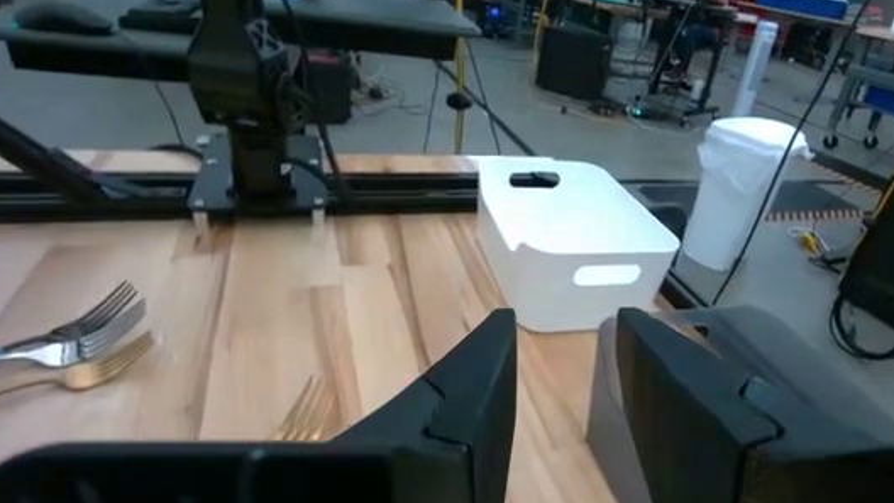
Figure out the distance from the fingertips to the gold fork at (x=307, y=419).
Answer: ~28.8 cm.
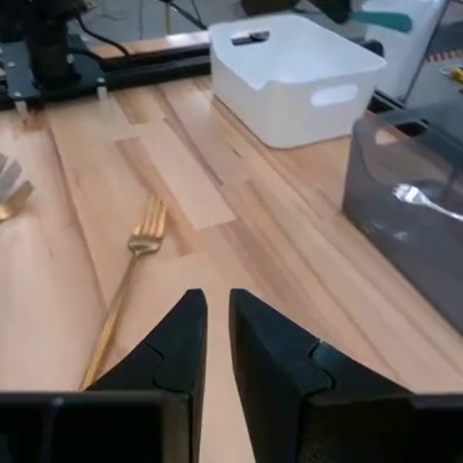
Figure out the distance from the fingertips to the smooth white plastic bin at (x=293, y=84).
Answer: ~36.1 cm.
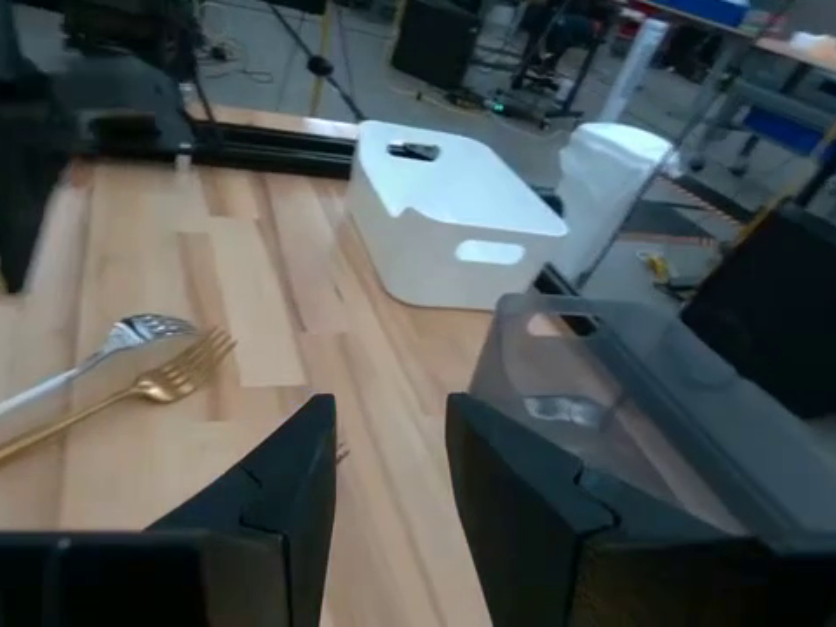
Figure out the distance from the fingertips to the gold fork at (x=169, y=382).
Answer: ~24.3 cm.
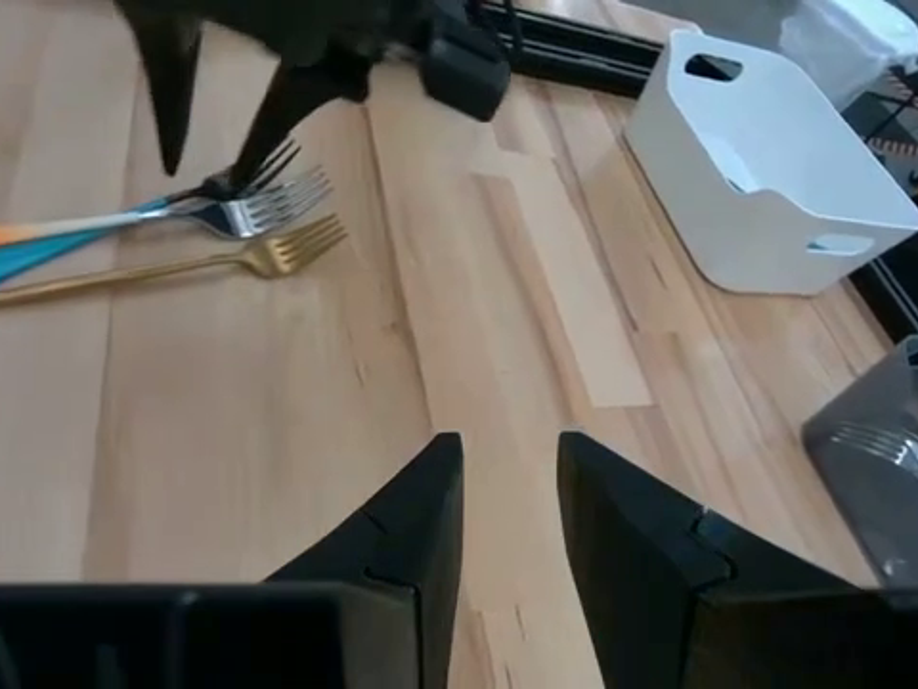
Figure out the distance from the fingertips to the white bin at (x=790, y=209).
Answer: ~33.6 cm.
